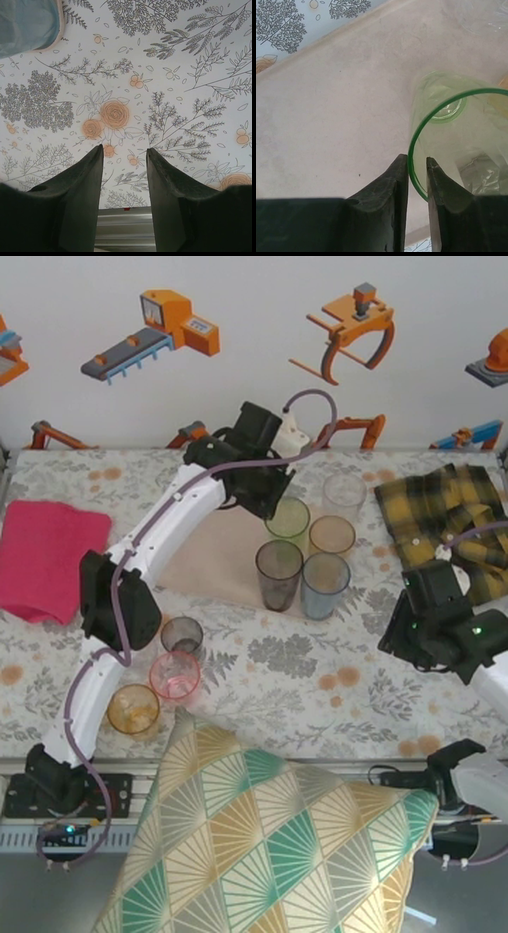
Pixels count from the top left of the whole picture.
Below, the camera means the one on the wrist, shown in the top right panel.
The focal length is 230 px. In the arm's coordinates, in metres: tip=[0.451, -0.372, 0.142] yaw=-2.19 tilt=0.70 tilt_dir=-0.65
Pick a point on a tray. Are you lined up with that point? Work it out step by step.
Tray: pixel (319, 108)
Where the gripper would land if lowered straight down: (415, 129)
Error right in the image ≈ -0.114 m
Error up in the image ≈ 0.027 m
Image right, in the arm's axes = (cos(yaw), sin(yaw)) = (cos(-2.19), sin(-2.19)) = (-0.580, -0.814)
Image up, in the arm's axes = (-sin(yaw), cos(yaw)) = (0.814, -0.580)
Move = error right × image right + error up × image up = -0.114 × (-0.580, -0.814) + 0.027 × (0.814, -0.580) = (0.088, 0.077) m
Goal = tip + move = (0.451, -0.372) + (0.088, 0.077) = (0.539, -0.295) m
Length of the move = √(0.088² + 0.077²) = 0.117 m
Lined up (within 0.02 m)? 0.117 ≥ 0.02, so no
